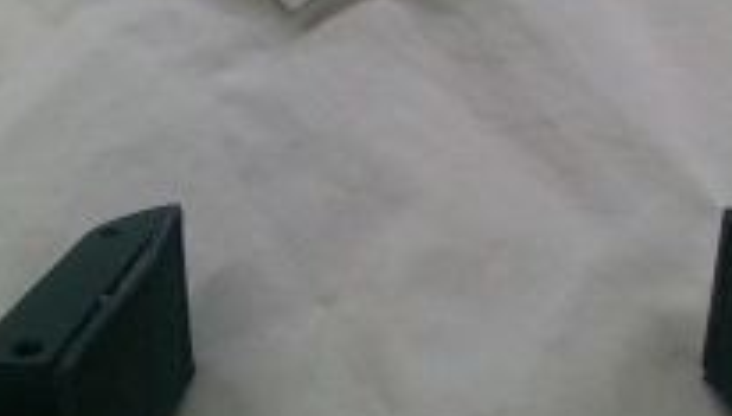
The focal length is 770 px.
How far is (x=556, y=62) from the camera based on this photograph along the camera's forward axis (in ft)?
0.395

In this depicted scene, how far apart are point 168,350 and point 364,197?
3.9cm

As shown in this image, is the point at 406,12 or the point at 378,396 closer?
the point at 378,396

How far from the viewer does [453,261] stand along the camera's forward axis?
106mm

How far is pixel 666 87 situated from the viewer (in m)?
0.119

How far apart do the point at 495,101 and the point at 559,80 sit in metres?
0.011

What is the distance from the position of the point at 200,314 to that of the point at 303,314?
0.014m

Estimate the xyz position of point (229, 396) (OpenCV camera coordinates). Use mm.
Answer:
(-17, 24, 98)

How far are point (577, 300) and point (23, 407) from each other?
0.069 m

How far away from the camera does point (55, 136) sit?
11.8 cm

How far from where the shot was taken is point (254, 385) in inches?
3.88

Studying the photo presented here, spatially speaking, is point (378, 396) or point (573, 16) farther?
point (573, 16)

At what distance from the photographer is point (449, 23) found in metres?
0.124

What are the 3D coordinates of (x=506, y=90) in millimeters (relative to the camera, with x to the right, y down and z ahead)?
(22, -18, 119)

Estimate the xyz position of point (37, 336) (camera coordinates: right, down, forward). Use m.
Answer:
(-0.027, 0.011, 0.064)

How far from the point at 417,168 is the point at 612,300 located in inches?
1.31

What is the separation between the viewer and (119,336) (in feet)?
0.232

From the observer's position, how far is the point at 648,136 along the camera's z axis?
0.378 feet

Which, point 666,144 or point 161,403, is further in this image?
point 666,144

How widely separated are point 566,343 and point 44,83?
0.291 ft

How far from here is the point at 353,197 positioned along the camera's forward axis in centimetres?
11.2
